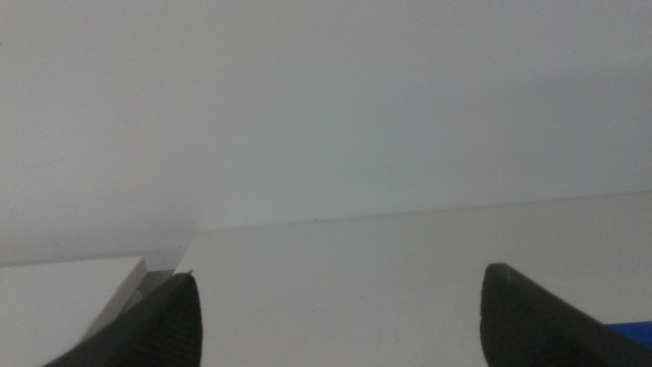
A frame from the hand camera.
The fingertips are 21.3 cm off the table.
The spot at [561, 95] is 14.8 cm above the table.
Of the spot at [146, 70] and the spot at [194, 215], the spot at [146, 70] is higher.
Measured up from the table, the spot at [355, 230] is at 0.0 cm.
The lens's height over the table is 28.2 cm.
